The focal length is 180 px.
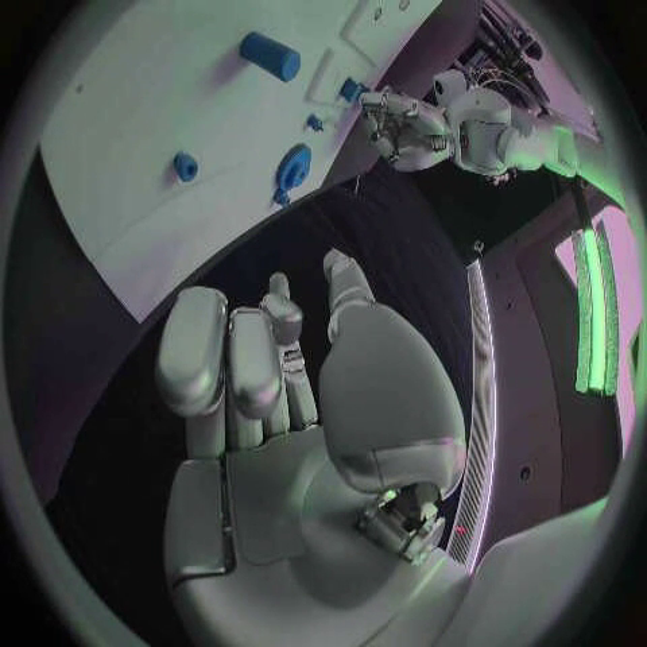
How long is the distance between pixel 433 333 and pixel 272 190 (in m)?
1.366

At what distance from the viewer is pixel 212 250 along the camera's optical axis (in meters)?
0.206

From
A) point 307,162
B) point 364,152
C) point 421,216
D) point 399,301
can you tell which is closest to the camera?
point 307,162

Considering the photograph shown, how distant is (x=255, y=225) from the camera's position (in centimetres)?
26.1

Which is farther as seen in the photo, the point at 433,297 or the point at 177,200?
the point at 433,297

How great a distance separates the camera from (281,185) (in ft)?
0.709

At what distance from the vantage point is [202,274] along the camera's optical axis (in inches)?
8.63

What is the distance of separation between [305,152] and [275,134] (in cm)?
6.3

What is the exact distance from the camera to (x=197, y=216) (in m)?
0.145

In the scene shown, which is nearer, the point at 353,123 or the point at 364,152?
the point at 353,123

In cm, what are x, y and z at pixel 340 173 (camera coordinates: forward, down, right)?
(40.1, -30.4, 5.2)

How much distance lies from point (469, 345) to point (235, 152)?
95.54 inches

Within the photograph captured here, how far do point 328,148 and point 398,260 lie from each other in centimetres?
105.5

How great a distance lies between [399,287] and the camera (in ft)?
3.603

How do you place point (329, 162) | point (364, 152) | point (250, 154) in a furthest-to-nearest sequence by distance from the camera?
point (364, 152), point (329, 162), point (250, 154)

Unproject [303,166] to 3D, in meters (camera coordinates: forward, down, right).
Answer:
(0.214, -0.172, -0.021)

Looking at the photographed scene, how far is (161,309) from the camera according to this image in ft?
0.585

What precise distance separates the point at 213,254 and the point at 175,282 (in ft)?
0.198

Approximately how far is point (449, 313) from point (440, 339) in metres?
0.404

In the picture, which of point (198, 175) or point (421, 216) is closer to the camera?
point (198, 175)

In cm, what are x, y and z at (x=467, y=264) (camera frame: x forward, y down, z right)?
(238.9, -77.7, 244.4)

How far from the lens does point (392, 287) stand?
3.470 feet

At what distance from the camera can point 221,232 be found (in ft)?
0.654
